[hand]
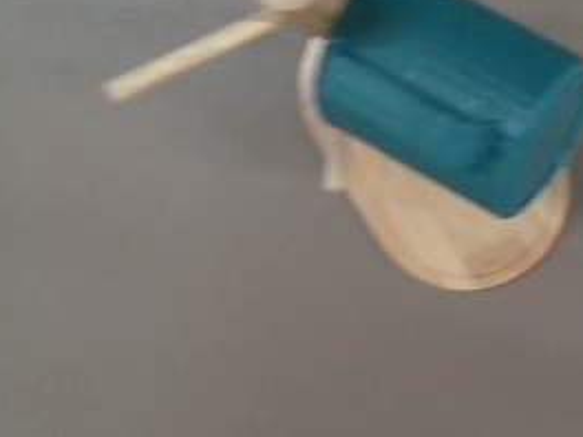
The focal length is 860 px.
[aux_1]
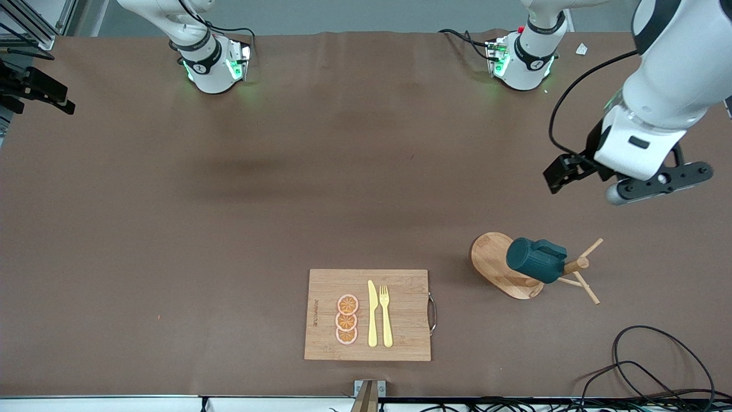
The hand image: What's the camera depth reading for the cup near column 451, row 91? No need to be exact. 13 inches
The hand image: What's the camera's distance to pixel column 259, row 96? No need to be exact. 24 inches
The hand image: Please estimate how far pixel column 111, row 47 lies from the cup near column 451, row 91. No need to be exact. 14 inches
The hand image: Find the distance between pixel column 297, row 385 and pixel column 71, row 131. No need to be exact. 10 inches
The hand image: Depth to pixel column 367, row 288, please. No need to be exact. 24 inches
